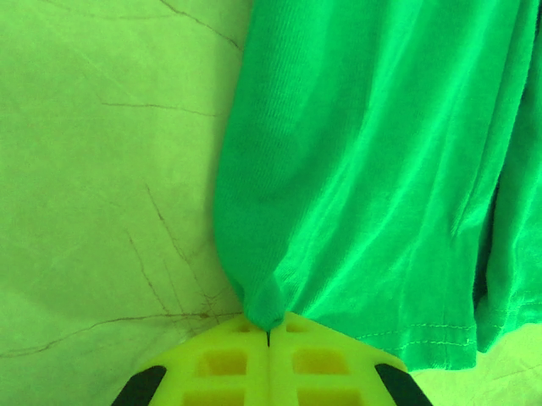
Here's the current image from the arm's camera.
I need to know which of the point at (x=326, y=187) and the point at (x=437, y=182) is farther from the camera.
point at (x=437, y=182)
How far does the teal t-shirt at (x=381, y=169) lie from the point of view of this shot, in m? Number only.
0.094
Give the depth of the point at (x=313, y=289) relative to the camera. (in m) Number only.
0.094
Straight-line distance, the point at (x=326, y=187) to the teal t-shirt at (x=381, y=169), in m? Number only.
0.023
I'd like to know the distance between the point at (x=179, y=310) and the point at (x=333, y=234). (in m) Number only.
0.046
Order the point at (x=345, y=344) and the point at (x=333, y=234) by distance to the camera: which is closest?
point at (x=345, y=344)
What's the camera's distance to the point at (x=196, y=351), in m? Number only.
0.069
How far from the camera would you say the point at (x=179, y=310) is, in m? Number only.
0.084
